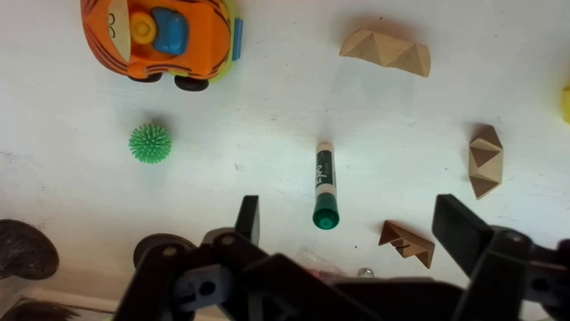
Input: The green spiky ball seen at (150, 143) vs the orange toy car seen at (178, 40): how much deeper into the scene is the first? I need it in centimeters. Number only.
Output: 6.4
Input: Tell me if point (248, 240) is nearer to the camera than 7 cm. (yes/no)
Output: No
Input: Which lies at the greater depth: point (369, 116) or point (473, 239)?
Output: point (369, 116)
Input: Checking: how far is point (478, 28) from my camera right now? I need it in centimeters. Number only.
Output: 26.4
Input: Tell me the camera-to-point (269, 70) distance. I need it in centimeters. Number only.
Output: 29.2
